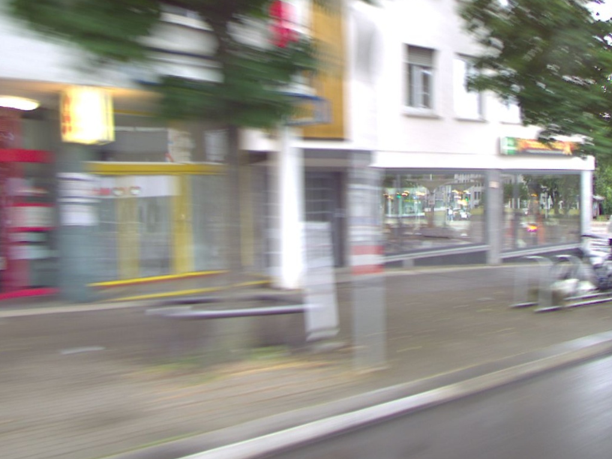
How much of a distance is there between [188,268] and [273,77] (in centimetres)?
753

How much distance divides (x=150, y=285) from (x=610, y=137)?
8.43 m

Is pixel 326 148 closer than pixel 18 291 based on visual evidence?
No

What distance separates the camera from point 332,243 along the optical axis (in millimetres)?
14232

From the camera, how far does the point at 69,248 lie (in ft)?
29.7

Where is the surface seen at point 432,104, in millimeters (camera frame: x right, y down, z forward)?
(3361, -3197, 15679)

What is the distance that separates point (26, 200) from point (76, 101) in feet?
8.84

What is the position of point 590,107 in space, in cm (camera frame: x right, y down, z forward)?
(491, -203, 1016)

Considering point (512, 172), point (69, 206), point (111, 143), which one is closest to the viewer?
point (69, 206)

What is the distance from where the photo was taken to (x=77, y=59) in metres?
5.38

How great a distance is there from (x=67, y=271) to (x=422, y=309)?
543 cm

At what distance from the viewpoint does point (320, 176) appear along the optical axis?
15085 mm

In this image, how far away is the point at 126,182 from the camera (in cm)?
1111

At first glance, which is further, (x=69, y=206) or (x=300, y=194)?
(x=300, y=194)

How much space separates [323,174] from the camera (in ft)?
45.9

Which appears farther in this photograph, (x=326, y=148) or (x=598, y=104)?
(x=326, y=148)

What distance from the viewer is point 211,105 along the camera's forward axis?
5.48m

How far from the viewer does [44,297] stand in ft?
32.2

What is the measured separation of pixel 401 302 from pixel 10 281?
6.43 meters

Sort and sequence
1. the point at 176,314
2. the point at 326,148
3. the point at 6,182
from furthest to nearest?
1. the point at 326,148
2. the point at 6,182
3. the point at 176,314

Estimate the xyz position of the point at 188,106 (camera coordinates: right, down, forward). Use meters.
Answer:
(-0.98, -1.00, 5.03)

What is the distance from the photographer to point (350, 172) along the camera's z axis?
551 inches

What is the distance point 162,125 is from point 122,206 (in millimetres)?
5802
